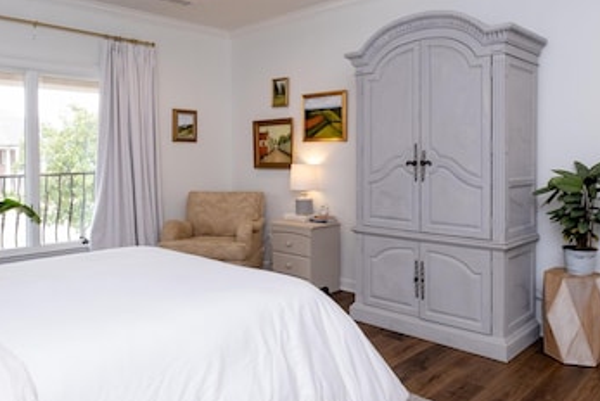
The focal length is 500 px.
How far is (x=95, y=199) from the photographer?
15.4 ft

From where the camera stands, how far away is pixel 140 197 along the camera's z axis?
15.9ft

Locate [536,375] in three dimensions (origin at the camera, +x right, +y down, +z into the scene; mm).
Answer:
(1378, 1010, 2955)

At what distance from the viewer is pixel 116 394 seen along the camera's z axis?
147cm

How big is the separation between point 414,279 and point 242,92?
9.97 feet

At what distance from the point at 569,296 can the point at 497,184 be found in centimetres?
80

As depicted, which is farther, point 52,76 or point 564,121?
point 52,76

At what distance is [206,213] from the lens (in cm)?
515

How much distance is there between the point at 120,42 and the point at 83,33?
32cm

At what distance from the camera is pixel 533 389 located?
9.16 feet

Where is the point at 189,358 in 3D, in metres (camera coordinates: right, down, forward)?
(-0.35, 0.49, 1.64)

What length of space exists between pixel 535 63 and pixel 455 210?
3.84 feet

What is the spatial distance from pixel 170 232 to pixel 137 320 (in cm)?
318

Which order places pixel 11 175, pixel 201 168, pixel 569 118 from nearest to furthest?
1. pixel 569 118
2. pixel 11 175
3. pixel 201 168

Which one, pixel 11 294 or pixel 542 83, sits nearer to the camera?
pixel 11 294

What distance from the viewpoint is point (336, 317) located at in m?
2.10

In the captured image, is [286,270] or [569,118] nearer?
[569,118]

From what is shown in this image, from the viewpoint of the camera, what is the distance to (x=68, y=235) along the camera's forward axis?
4718 millimetres

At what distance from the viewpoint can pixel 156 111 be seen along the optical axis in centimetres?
501

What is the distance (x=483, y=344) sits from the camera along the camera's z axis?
10.6 ft

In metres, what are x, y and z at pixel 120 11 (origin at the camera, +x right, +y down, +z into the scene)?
(-1.73, -1.84, 4.74)

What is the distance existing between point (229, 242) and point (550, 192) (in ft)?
8.77

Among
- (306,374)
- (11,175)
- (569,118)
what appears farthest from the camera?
(11,175)
